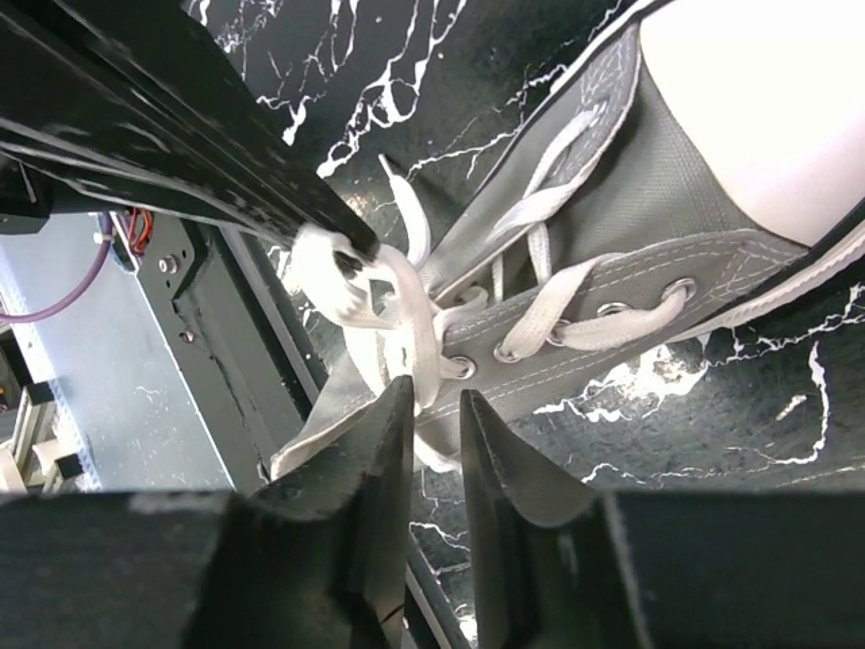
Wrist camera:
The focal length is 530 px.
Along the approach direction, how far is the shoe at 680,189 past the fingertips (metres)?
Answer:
About 0.026m
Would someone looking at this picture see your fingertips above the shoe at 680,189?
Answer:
No
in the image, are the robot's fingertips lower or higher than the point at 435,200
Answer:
Lower
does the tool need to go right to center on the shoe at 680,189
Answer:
Yes
